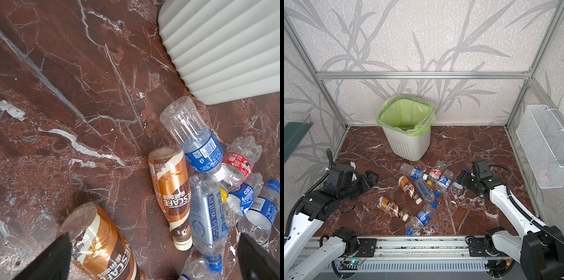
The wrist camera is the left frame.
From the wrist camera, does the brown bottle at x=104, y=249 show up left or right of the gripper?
left

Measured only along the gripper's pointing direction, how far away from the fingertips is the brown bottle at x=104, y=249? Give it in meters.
0.075

